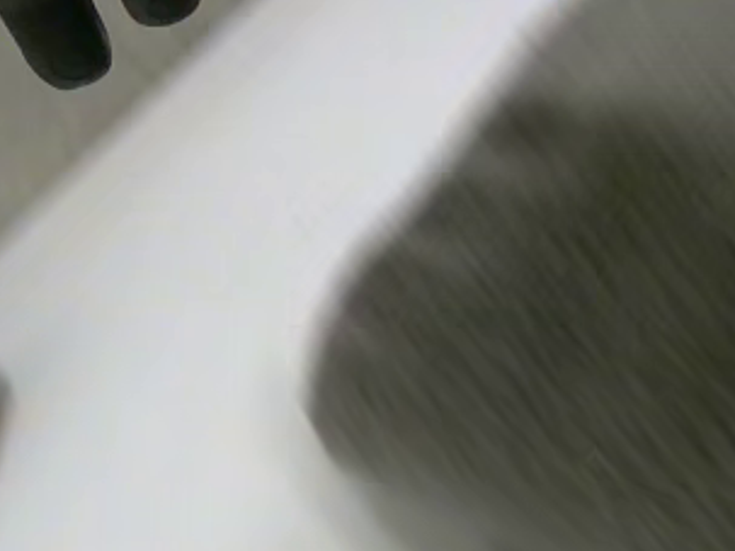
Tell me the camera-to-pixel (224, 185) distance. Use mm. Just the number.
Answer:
467
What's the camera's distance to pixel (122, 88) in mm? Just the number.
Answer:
698
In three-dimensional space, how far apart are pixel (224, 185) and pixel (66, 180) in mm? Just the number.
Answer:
267
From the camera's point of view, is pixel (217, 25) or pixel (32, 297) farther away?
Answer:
pixel (217, 25)
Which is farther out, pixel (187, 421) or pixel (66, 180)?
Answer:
pixel (66, 180)
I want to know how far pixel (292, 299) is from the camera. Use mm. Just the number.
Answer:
342
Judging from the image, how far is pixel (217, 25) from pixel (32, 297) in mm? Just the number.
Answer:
275
